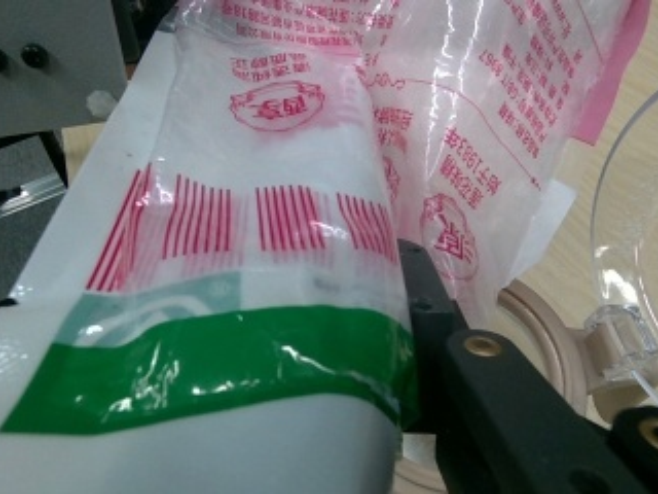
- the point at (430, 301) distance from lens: 8.4 centimetres
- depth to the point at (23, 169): 135.6 centimetres
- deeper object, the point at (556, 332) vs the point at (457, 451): the point at (556, 332)
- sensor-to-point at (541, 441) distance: 5.3 centimetres
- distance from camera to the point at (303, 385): 5.7 centimetres
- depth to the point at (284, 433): 5.3 centimetres
